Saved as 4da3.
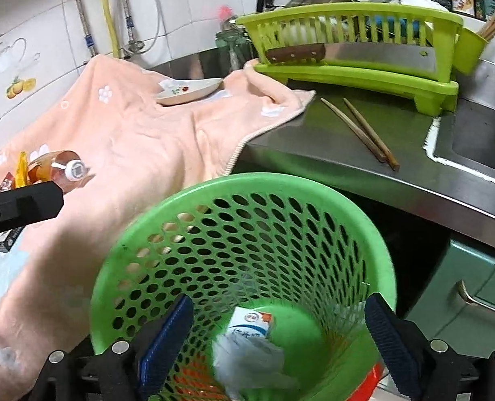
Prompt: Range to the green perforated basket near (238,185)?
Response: approximately 298 millimeters

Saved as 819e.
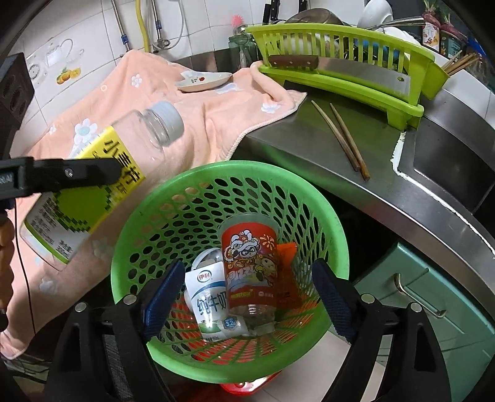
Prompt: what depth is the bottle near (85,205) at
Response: approximately 98 millimeters

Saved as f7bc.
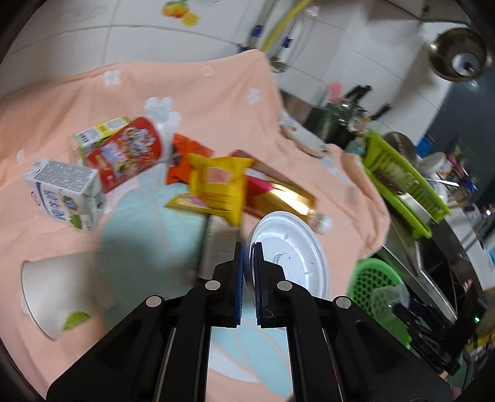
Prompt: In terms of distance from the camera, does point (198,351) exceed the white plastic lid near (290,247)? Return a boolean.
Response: false

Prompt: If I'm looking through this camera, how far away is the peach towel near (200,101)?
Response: approximately 401 millimeters

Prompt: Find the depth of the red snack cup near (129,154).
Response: approximately 208 millimeters

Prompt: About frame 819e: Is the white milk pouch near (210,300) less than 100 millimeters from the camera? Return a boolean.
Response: false

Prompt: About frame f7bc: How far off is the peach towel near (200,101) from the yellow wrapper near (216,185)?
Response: approximately 286 millimeters

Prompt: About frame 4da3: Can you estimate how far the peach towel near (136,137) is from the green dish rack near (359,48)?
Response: approximately 400 millimeters

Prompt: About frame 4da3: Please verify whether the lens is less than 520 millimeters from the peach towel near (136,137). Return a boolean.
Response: true

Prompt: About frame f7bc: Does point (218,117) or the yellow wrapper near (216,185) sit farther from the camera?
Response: point (218,117)

